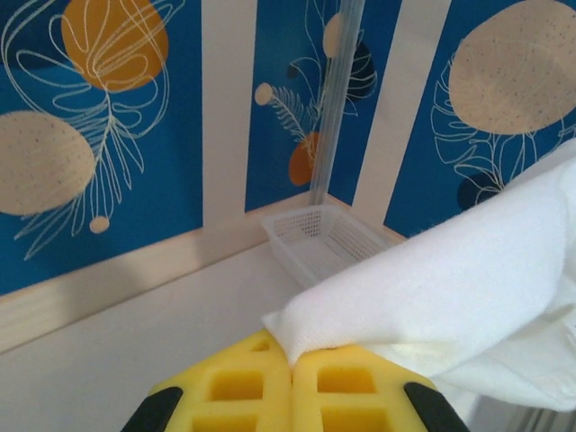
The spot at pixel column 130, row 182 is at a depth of 27 inches.
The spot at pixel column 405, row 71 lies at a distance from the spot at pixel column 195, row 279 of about 28 inches.
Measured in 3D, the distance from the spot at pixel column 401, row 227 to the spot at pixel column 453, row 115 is 12 inches.
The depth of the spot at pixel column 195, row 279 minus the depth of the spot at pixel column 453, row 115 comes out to 5 inches.
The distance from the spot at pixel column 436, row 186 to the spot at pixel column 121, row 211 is 27 inches.
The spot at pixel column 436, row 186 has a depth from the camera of 33 inches.
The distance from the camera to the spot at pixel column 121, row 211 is 27 inches.
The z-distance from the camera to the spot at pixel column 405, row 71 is 32 inches.
